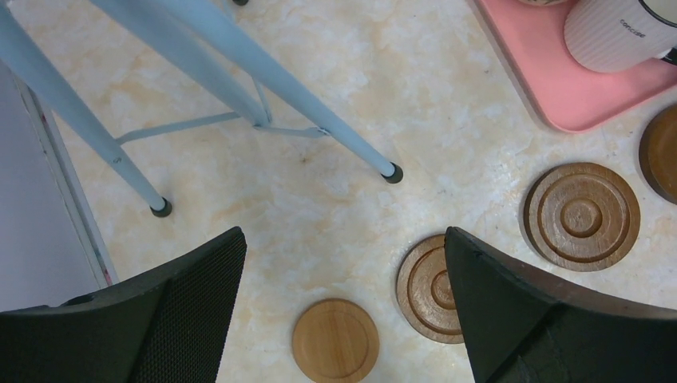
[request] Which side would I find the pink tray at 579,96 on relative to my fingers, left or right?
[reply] Right.
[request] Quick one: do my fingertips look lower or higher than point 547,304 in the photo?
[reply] Higher.
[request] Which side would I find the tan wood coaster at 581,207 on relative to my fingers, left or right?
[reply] Right.
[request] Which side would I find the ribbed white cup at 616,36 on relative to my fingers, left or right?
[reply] Right.
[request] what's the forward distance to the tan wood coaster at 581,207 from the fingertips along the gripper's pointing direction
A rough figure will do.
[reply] Around 0.13 m.
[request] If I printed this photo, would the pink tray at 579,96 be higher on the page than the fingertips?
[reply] Yes.
